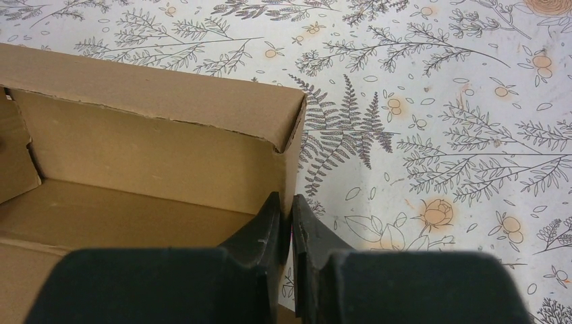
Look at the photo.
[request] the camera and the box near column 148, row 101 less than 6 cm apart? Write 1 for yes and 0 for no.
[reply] 0
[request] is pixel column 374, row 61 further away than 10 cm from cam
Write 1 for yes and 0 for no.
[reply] 1
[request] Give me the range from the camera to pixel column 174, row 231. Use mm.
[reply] 175 mm
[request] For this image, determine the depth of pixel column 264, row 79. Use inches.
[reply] 9.1 in
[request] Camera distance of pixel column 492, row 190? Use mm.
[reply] 191 mm
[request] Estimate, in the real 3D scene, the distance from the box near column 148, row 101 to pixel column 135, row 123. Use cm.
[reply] 5.4 cm
